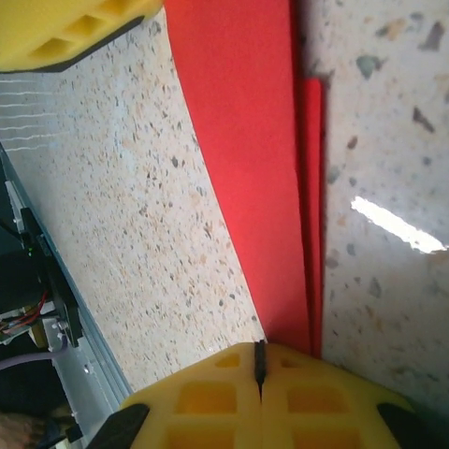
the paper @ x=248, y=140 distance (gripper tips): 2.2 in
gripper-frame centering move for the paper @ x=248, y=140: 0.1 in to the left, 2.2 in up
